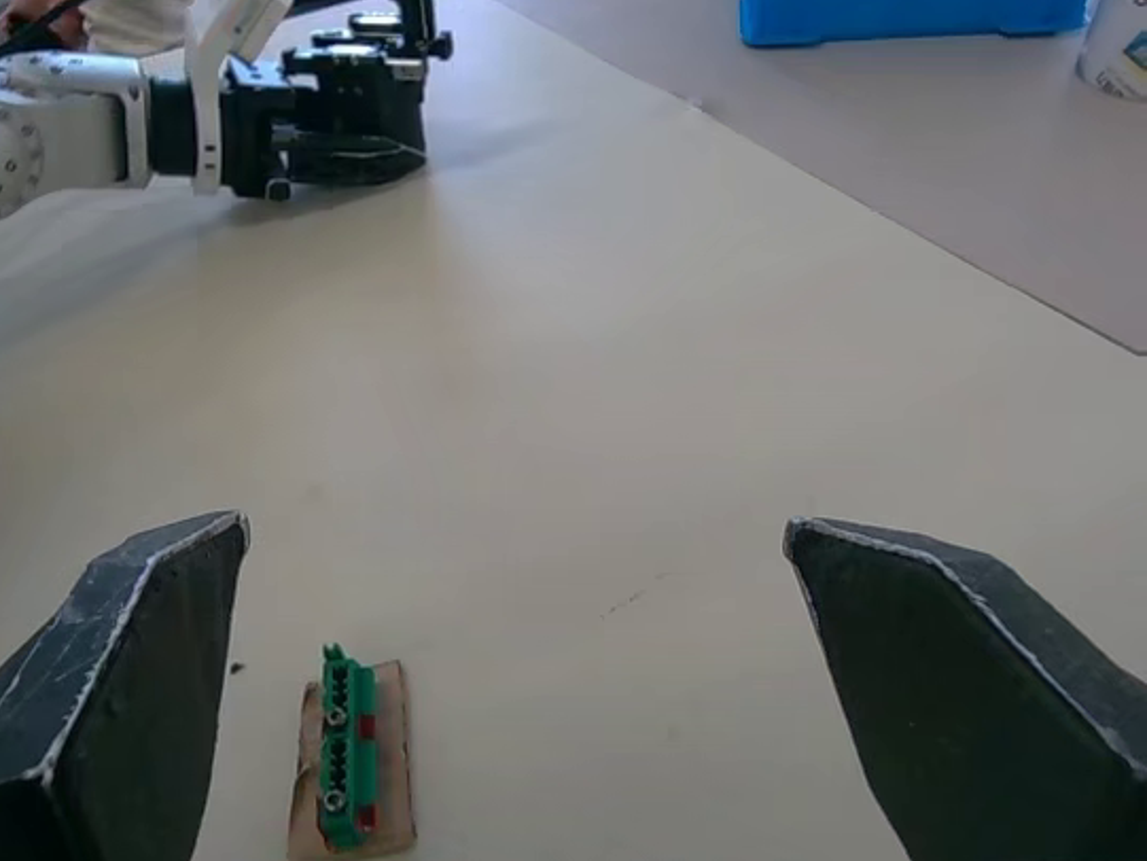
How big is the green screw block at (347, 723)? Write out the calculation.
Real size ≈ 4.7 cm
Opposite edges: (347, 656), (347, 849)
Size in pixels = 849 − 656 = 193 px
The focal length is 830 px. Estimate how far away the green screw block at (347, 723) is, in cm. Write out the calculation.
Distance from the camera = focal length × real size / size in pixels = 830 × 4.7 / 193 = 20.2 cm
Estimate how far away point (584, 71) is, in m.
0.512
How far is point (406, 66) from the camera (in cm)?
41.6
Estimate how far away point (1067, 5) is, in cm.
44.2
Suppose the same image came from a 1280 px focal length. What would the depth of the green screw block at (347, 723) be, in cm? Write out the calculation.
Distance from the camera = focal length × real size / size in pixels = 1280 × 4.7 / 193 = 31.2 cm
